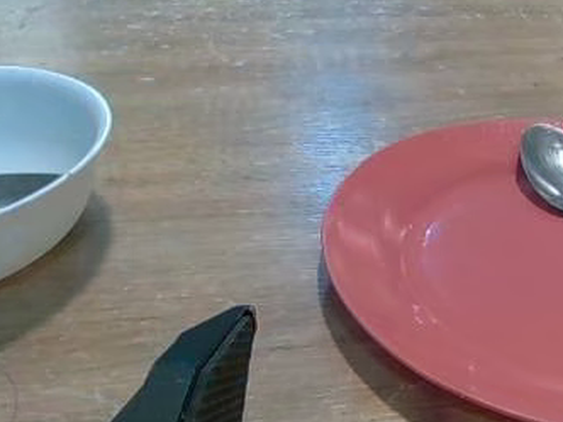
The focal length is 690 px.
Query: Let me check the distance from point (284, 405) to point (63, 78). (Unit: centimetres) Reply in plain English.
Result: Looks like 18.9 centimeters.
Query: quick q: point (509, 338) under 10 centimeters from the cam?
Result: no
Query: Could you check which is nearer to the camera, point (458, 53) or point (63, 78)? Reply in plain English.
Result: Point (63, 78).
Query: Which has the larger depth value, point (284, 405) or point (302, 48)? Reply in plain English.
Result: Point (302, 48), it's more distant.
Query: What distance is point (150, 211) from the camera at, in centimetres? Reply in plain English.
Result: Estimated at 31.1 centimeters.
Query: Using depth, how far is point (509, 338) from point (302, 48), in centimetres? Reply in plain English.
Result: I get 31.9 centimeters.
